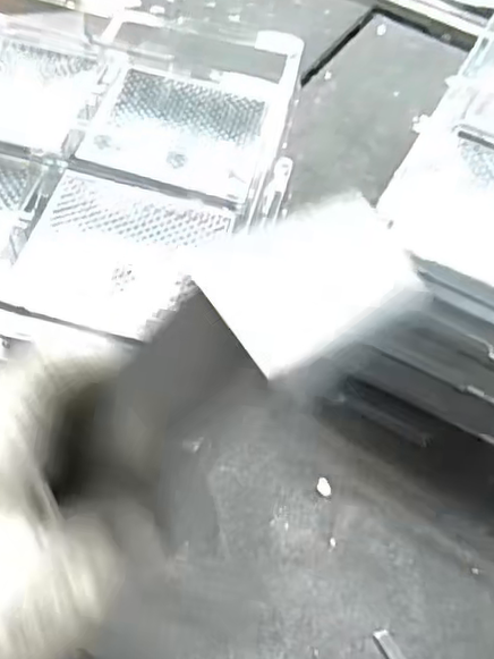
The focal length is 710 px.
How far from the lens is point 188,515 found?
50.5cm

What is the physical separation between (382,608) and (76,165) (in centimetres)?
39.4

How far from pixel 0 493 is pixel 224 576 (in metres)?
0.30

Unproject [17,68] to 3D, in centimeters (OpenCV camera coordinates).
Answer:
(-21.0, -23.5, 63.4)

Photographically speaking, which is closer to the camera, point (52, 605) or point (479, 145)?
point (52, 605)

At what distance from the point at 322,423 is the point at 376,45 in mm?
569

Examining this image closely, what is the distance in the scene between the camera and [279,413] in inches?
22.38

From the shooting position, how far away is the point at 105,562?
227 millimetres

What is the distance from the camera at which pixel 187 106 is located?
61.8cm

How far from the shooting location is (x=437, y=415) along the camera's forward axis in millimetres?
569

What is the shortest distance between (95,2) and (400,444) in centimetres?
51.3

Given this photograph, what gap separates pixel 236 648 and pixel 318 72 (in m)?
0.66

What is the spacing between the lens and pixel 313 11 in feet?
3.15

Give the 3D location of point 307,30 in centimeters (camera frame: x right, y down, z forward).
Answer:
(6.9, -36.9, 92.6)

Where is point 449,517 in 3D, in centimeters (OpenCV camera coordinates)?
(14.8, 14.2, 55.1)

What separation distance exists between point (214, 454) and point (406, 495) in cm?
14.8

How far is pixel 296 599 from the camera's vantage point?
48.8 centimetres

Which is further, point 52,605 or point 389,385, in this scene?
point 389,385

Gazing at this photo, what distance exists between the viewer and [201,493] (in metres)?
0.52

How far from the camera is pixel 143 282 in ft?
1.84
